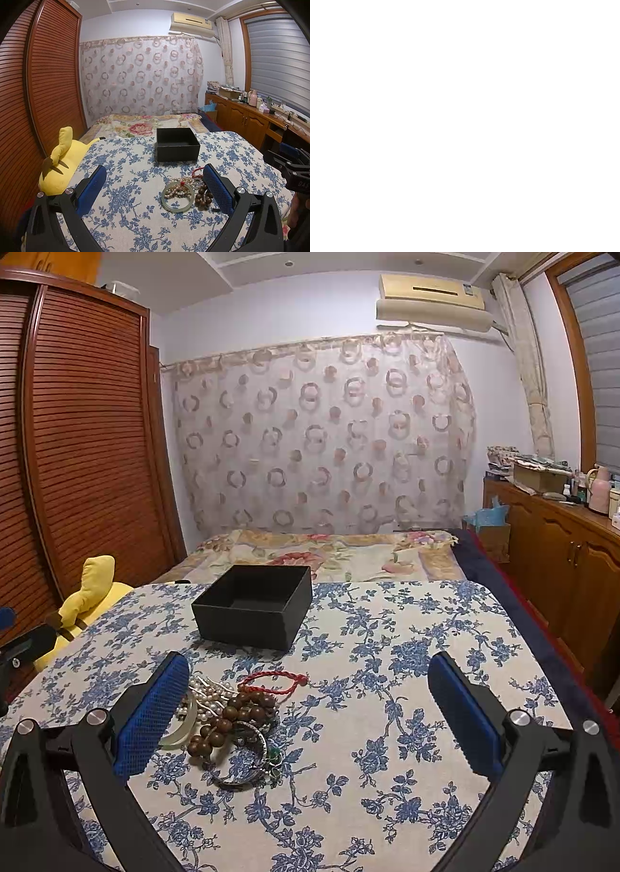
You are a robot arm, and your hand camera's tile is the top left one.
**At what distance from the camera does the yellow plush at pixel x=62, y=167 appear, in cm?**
The camera is 42.8 centimeters from the yellow plush at pixel x=62, y=167.

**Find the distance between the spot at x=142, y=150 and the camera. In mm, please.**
Around 418 millimeters.

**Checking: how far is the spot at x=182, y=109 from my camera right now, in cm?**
230.9 centimeters or so.

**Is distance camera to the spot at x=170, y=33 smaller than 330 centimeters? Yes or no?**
Yes

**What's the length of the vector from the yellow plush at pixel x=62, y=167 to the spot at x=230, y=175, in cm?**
68.2 centimeters

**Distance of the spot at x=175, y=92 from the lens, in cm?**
It's about 215.4 centimeters away.

